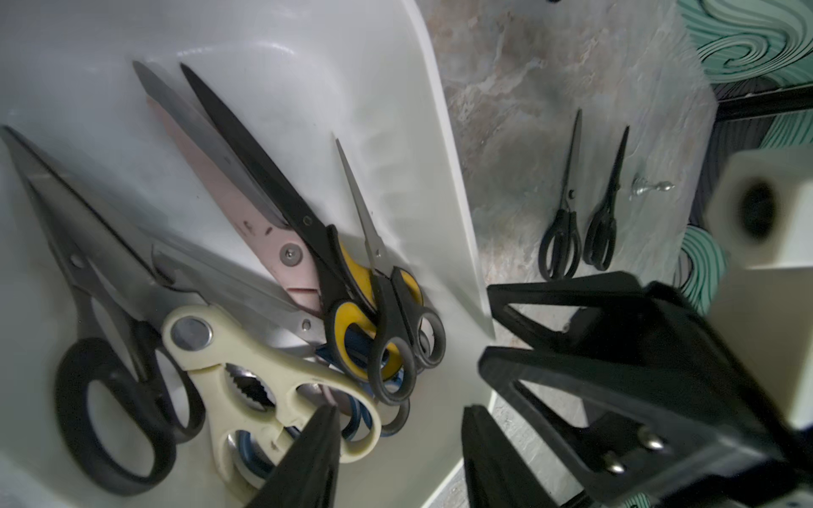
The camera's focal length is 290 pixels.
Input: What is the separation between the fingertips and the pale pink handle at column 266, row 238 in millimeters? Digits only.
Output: 99
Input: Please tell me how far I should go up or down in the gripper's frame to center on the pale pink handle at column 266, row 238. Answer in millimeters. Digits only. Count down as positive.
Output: -32
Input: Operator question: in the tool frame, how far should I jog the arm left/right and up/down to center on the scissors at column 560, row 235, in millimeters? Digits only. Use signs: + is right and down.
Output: [170, 30]
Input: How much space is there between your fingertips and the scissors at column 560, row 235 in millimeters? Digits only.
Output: 278
